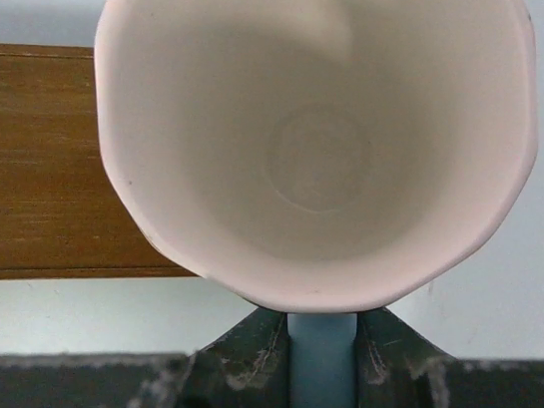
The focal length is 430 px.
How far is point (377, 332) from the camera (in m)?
0.091
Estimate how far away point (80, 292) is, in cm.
20.7
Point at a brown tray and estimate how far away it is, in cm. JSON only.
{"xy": [13, 213], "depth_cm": 18.1}
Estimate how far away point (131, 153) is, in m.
0.084
